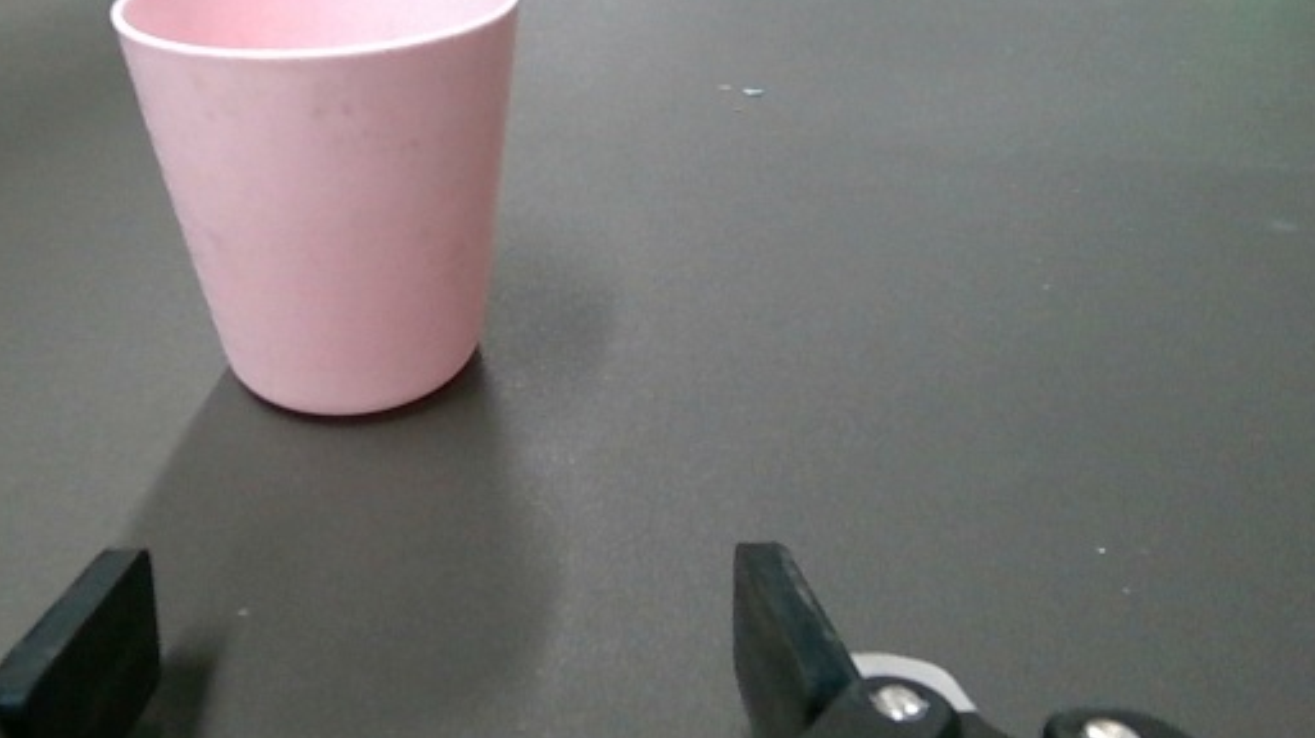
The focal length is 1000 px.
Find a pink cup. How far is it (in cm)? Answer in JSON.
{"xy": [326, 88], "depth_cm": 16.2}
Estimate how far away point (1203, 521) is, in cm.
18.0
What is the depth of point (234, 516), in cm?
18.4
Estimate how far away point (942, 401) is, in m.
0.212
